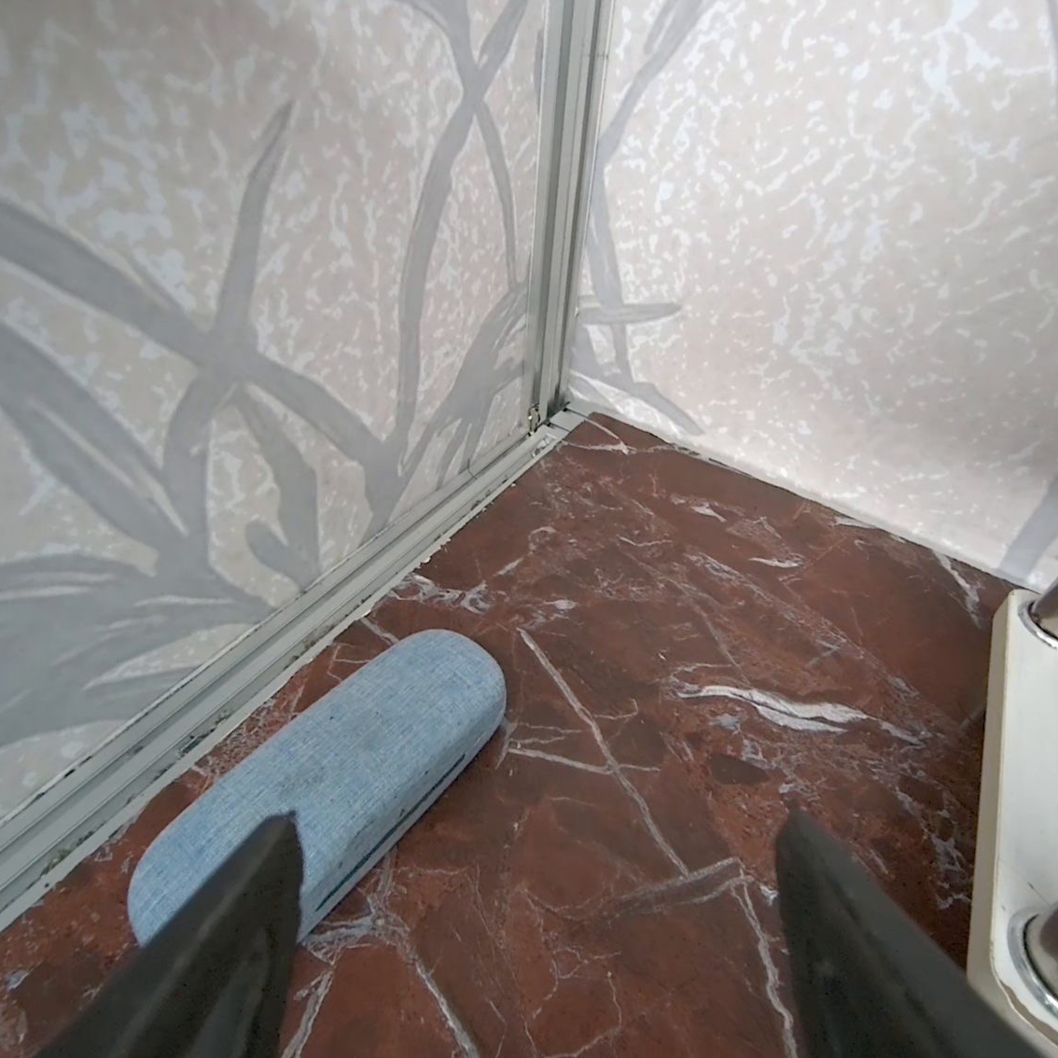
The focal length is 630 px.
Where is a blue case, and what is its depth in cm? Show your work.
Pixel: (358, 766)
Opposite edges: (265, 743), (373, 864)
Span in the image = sqrt((373 - 265)^2 + (864 - 743)^2) = 162 px
True span ≈ 6.2 cm
Depth = focal length * true span / span in the image = 630 * 6.2 / 162 = 24.1 cm
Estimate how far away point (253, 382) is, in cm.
33.9
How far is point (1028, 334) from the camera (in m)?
0.39
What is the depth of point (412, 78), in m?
0.36
